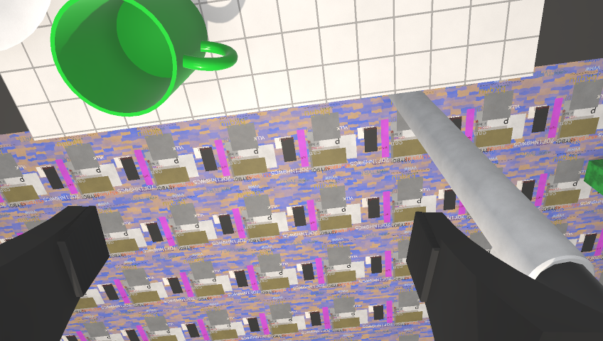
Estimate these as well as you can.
Operator: Does the spot at (527, 72) lie left or right of the jaws? Use a full sentence.
Robot: Relative to the gripper, the spot at (527, 72) is on the right.
Operator: how far ahead of the gripper tips is the spot at (126, 90) along its axis
Measure in centimetres. A rough figure will do. Use a full sentence.
Robot: To be level with the spot at (126, 90), the gripper must still advance 25cm.
Operator: Should the end effector go left or right so it's aligned with the mug? Use a full sentence.
Robot: With respect to the fingers, the mug is located on the left.
Operator: How far would my fingertips travel in a straight line to get to the spot at (12, 97) in centimetres? A rough figure will do. Tell me briefly.
Robot: Distance from the fingertips to the spot at (12, 97): 42cm.
